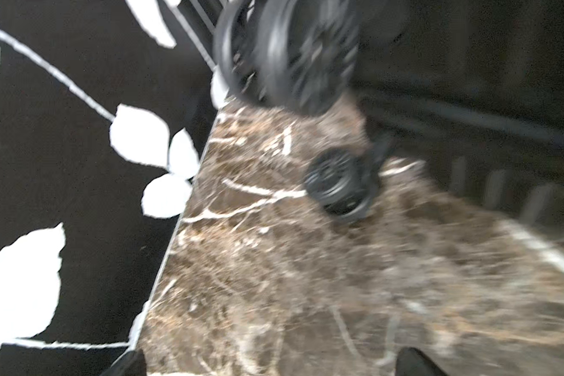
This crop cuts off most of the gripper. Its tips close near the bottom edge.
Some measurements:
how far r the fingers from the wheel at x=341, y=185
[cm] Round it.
16
